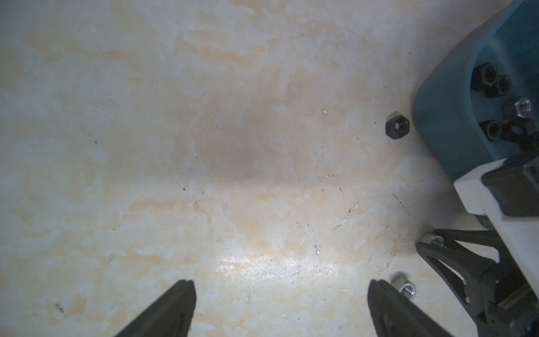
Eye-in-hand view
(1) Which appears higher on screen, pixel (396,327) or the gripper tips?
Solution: The gripper tips.
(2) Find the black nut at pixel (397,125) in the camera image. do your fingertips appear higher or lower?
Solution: Lower.
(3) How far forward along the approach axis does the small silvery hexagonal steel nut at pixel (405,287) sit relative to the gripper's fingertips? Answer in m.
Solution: 0.076 meters.
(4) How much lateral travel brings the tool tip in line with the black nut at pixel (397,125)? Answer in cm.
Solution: 13.6 centimeters to the right.
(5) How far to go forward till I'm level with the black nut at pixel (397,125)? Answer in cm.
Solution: 14.9 centimeters.
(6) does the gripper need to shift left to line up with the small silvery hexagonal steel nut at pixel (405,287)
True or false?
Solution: False.
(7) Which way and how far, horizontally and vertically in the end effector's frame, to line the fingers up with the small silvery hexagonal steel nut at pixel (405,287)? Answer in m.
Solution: 0.147 meters to the right and 0.113 meters down.
